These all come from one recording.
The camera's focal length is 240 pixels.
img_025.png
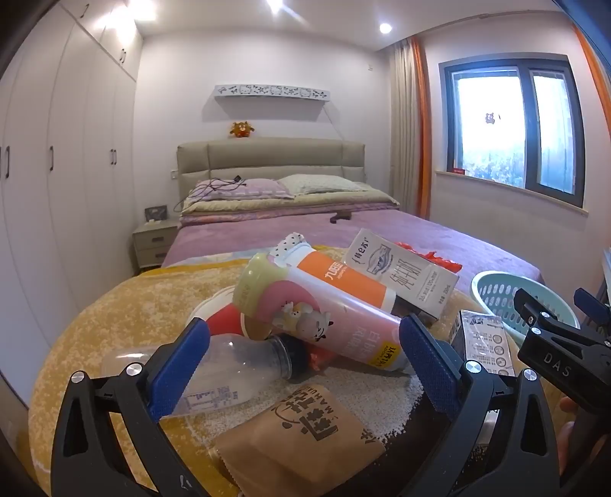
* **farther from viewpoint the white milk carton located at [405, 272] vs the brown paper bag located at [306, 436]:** the white milk carton
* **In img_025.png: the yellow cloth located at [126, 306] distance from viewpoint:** 0.239 m
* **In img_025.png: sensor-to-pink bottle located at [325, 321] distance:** 0.157 m
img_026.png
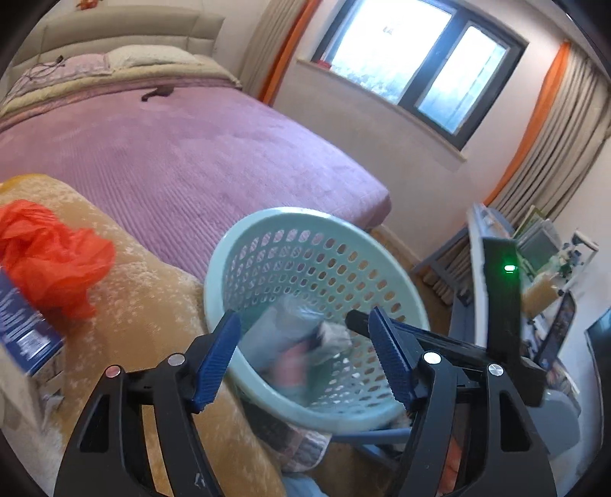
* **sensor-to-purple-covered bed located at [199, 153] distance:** 0.600 m
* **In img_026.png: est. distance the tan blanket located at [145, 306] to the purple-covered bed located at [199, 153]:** 0.620 m
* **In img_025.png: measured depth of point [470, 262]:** 0.874 m
